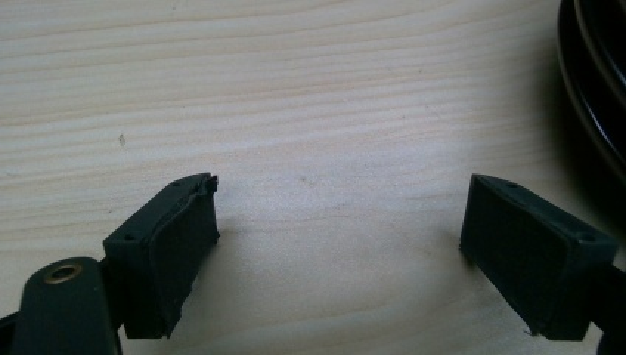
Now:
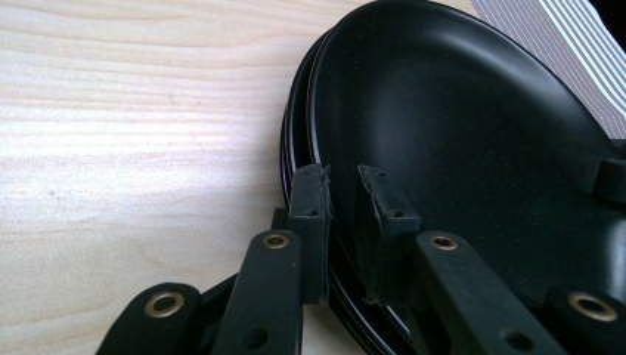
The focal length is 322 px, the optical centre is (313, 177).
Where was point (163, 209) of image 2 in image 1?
[417, 189]
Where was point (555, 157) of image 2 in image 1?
out of view
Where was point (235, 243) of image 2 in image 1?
hidden
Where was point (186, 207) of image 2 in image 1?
[443, 186]
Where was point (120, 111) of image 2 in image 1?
[344, 91]
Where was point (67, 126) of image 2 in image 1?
[300, 112]
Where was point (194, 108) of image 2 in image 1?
[417, 77]
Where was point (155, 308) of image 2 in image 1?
on the gripper
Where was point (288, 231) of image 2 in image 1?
on the gripper
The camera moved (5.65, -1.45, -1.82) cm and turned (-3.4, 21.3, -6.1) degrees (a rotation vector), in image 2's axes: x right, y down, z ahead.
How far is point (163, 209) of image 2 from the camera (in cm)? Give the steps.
Match in image 1: (417, 189)
Lens distortion: small
Without the rotation = (417, 189) rotated by (3.4, -21.3, 6.1) degrees = (293, 174)
Shift in x = 293 - 163 = 130 px
Pixels from centre = 293 - 313 = -20 px
Depth = (focal length * move right - pixels from centre * move ahead) / shift = (322 * 5.65 - (-20) * (-1.82)) / 130 = (1819.3 - 36.4) / 130 = 1782.9 / 130 = 13.7 cm
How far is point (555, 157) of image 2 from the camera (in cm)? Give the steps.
Match in image 1: out of view, so can't triangulate
Estimated depth: about 20.0 cm
